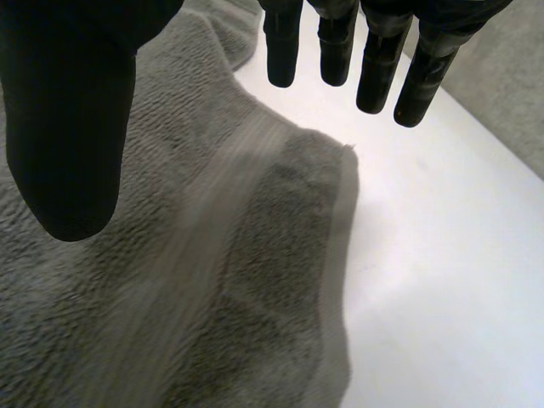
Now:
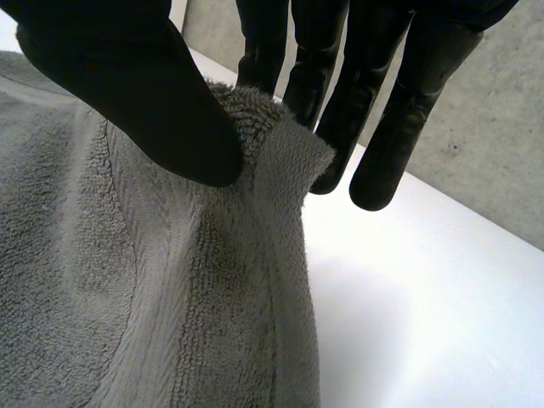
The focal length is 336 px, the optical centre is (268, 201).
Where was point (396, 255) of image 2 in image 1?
[484, 213]
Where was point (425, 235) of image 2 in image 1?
[510, 202]
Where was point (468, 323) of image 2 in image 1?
[542, 289]
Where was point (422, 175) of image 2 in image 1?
[509, 143]
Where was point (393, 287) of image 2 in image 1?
[480, 241]
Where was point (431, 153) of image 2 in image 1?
[529, 122]
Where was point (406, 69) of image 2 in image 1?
on the gripper
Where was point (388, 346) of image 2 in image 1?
[472, 288]
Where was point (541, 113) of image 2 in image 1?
out of view
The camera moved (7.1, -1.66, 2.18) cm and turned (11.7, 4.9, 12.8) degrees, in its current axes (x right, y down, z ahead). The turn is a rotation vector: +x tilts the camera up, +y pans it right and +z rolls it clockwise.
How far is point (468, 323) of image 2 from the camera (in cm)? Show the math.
Match in image 1: (542, 289)
Lens distortion: small
With the camera's turn undone = (542, 289) rotated by (-11.7, -4.9, -12.8) degrees = (530, 297)
Shift in x = 530 - 468 = 62 px
Pixels from centre = 530 - 268 = 262 px
Depth = (focal length * move right - pixels from centre * move ahead) / shift = (336 * 7.1 - 262 * 2.18) / 62 = (2385.6 - 571.16) / 62 = 1814.44 / 62 = 29.3 cm
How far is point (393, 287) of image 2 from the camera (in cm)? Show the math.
Match in image 1: (480, 241)
Lens distortion: small
With the camera's turn undone = (480, 241) rotated by (-11.7, -4.9, -12.8) degrees = (459, 264)
Shift in x = 459 - 393 = 66 px
Pixels from centre = 459 - 268 = 191 px
Depth = (focal length * move right - pixels from centre * move ahead) / shift = (336 * 7.1 - 191 * 2.18) / 66 = (2385.6 - 416.38) / 66 = 1969.22 / 66 = 29.8 cm
